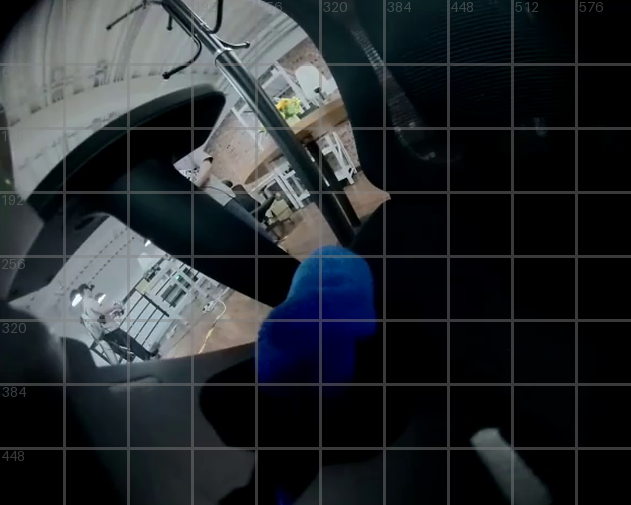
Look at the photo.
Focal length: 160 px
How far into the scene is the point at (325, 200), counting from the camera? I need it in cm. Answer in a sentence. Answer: The point at (325, 200) sits 39 cm from the camera.
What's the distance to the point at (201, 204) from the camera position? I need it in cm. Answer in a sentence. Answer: The point at (201, 204) sits 11 cm from the camera.
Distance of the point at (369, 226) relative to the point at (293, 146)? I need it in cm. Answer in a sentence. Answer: In the real scene, the point at (293, 146) and the point at (369, 226) are separated by 26 cm, point to point.
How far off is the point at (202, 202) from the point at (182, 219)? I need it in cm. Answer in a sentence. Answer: The point at (182, 219) and the point at (202, 202) sit about 2 cm from each other.
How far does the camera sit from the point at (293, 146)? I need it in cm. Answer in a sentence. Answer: From the lens, the point at (293, 146) is about 33 cm away.
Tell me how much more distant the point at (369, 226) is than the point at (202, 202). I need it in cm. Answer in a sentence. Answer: In this image, the point at (369, 226) is behind the point at (202, 202) by roughly 10 cm.
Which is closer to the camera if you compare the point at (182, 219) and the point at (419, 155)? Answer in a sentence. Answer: Of the point at (419, 155) and the point at (182, 219), the one nearer the lens is the point at (182, 219).
